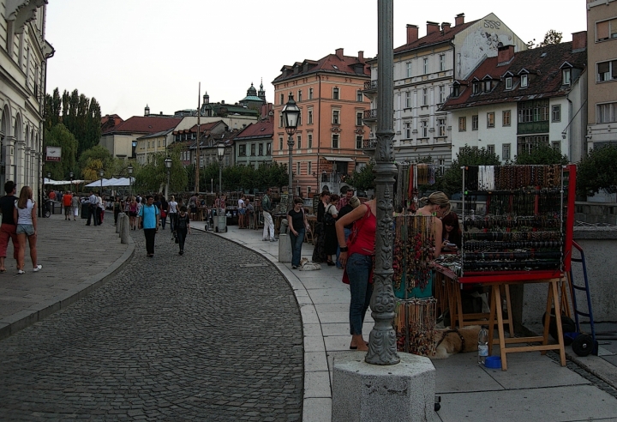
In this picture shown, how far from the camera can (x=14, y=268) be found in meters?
14.5

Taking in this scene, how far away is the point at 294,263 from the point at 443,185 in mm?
38511

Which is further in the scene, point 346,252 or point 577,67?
point 577,67

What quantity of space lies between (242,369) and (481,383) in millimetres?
2419

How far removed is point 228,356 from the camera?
7.41 metres

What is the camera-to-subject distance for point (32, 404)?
5656 mm

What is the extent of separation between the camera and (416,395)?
14.7 ft

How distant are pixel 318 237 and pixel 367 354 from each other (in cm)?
1234

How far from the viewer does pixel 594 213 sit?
39.1 metres

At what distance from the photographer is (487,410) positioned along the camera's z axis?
212 inches

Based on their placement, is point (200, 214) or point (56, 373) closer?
point (56, 373)

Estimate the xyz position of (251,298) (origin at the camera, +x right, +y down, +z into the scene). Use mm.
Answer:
(-1005, 1548, 11547)

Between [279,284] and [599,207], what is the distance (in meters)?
32.0

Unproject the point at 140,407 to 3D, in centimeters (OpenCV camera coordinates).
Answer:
(-145, 169, 563)

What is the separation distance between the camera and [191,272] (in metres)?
15.6

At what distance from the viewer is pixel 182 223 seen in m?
19.8

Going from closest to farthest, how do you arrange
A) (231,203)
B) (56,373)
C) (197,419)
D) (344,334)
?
(197,419) < (56,373) < (344,334) < (231,203)

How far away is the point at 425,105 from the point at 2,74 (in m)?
48.7

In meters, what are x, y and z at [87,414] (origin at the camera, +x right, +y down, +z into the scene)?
(-1.83, 1.69, 5.44)

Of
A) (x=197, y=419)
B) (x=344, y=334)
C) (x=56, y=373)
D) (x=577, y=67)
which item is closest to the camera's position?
(x=197, y=419)

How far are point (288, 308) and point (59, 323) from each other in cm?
346

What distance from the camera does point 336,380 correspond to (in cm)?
475
